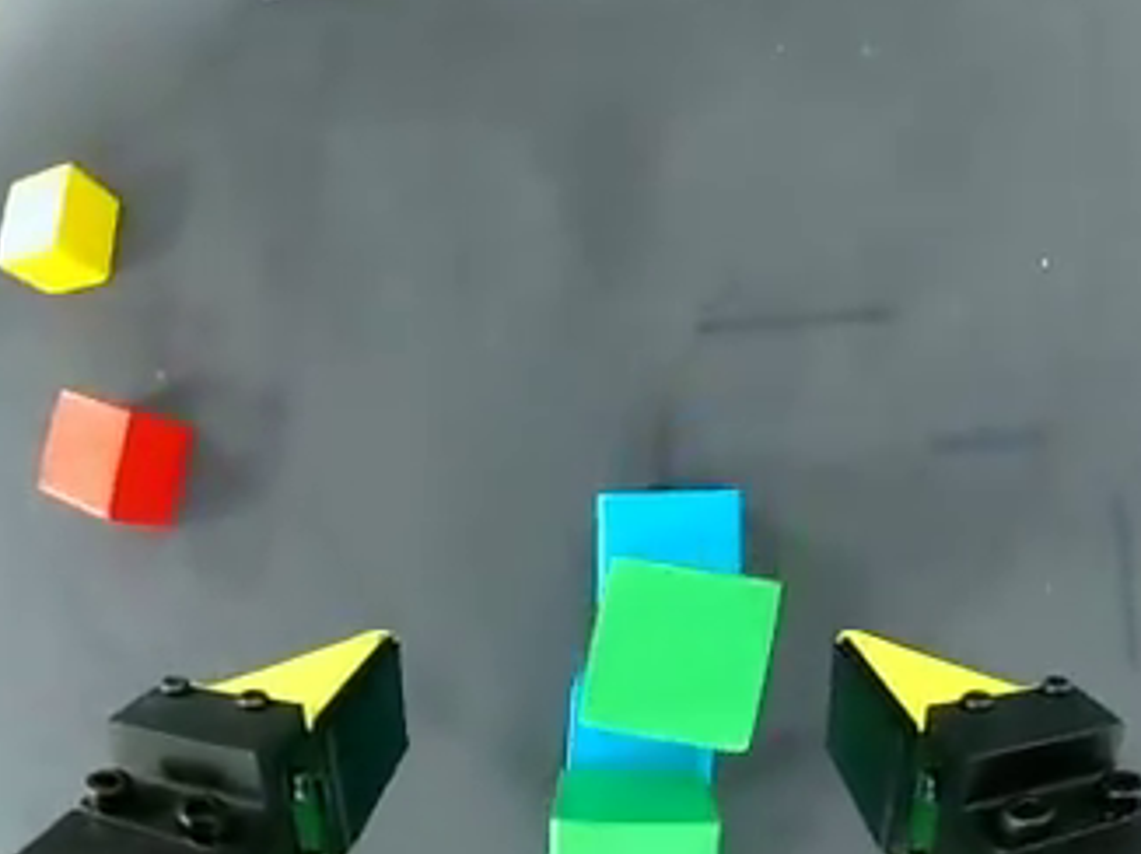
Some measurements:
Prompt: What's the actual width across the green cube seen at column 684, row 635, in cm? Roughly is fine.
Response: Approx. 3 cm

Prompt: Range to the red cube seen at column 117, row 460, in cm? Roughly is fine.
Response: Approx. 15 cm

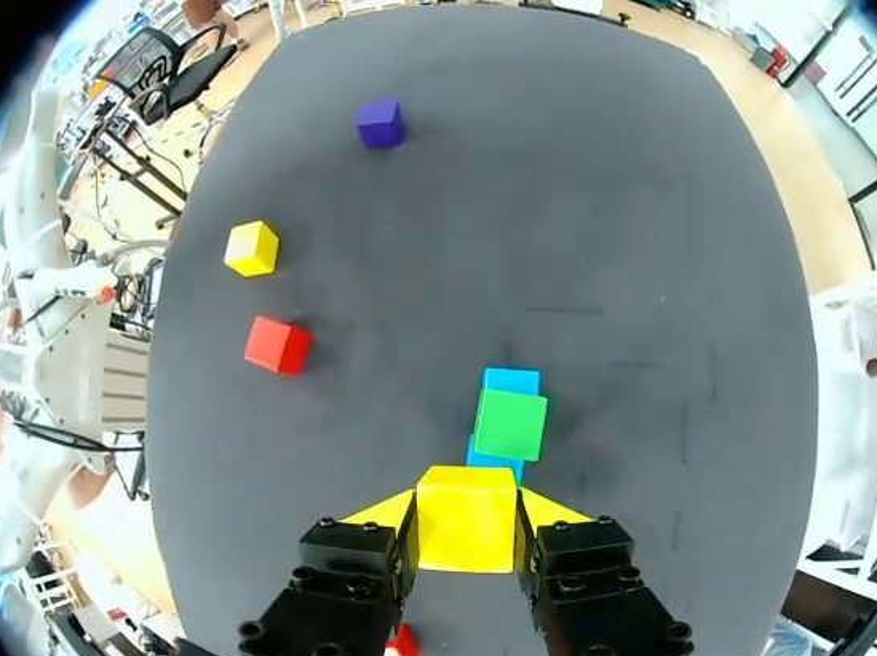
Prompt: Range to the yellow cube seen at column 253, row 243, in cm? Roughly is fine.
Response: Approx. 18 cm

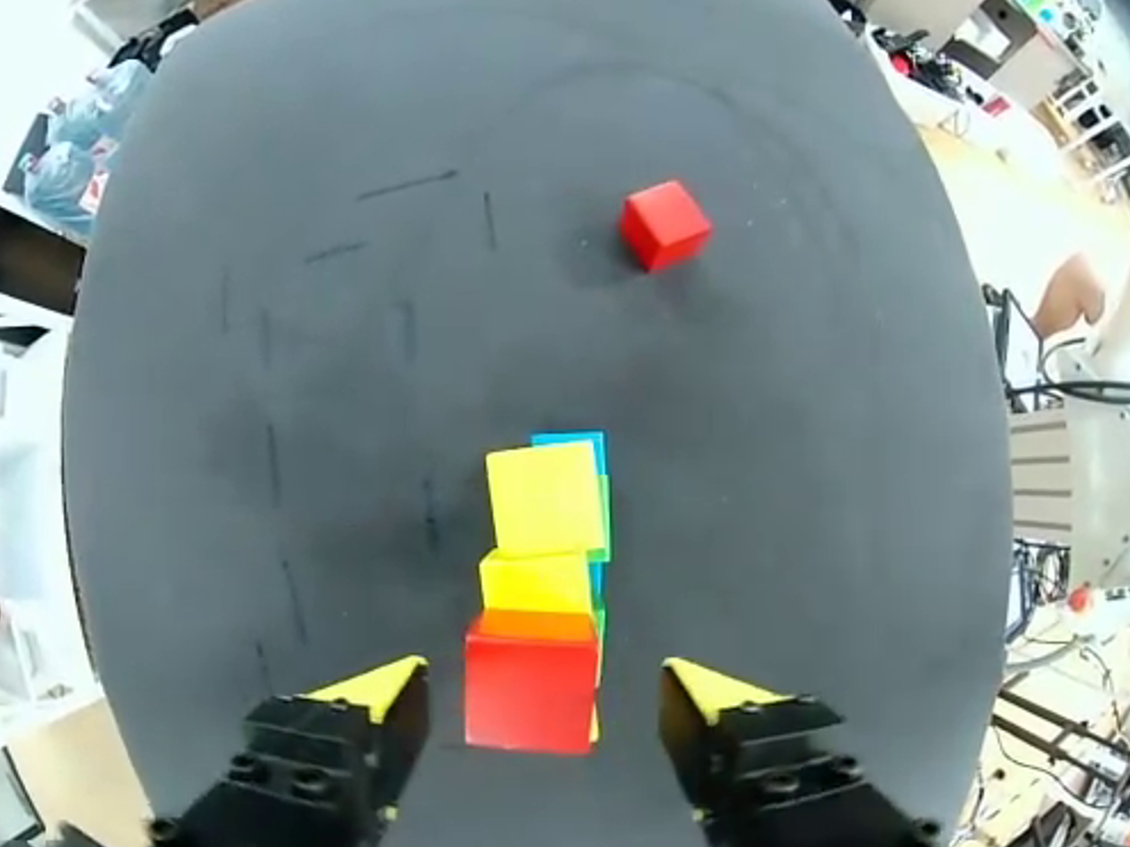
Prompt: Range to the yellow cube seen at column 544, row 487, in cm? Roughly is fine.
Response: Approx. 13 cm

